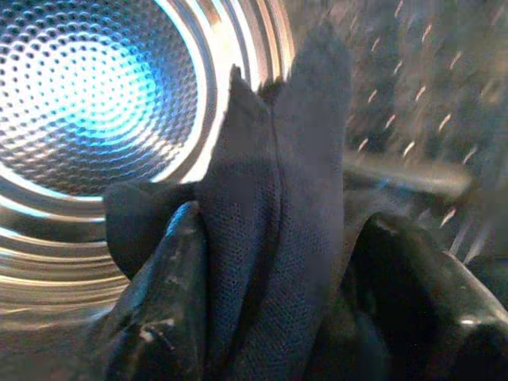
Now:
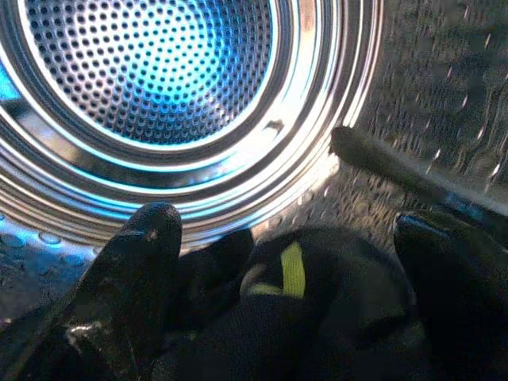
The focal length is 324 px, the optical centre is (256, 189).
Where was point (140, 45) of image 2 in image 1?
[73, 105]
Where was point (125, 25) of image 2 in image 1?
[52, 91]
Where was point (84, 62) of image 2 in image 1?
[21, 136]
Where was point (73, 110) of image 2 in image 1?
[23, 185]
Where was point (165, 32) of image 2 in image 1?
[93, 87]
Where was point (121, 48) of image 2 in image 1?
[54, 113]
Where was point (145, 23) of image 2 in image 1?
[71, 83]
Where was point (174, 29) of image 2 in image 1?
[101, 82]
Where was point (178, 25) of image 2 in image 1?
[104, 77]
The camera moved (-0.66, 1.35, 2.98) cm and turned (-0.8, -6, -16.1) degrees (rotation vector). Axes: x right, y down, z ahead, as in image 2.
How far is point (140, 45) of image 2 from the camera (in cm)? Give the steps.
In image 1: (73, 105)
Lens distortion: small
Corrected for the turn = (73, 105) rotated by (0.8, 6, 16.1) degrees = (143, 63)
Shift in y = 63 - 45 = 18 px
Pixels from centre = 63 - 189 = -126 px
Depth = (focal length × move down - pixels from centre × move ahead) / shift = (324 × 1.35 - (-126) × 2.98) / 18 = (437.4 - (-375.48)) / 18 = 812.88 / 18 = 45.2 cm
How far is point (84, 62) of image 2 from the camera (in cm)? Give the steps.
In image 1: (21, 136)
Lens distortion: small
Corrected for the turn = (21, 136) rotated by (0.8, 6, 16.1) degrees = (91, 80)
Shift in y = 80 - 62 = 18 px
Pixels from centre = 80 - 189 = -109 px
Depth = (focal length × move down - pixels from centre × move ahead) / shift = (324 × 1.35 - (-109) × 2.98) / 18 = (437.4 - (-324.82)) / 18 = 762.22 / 18 = 42.3 cm
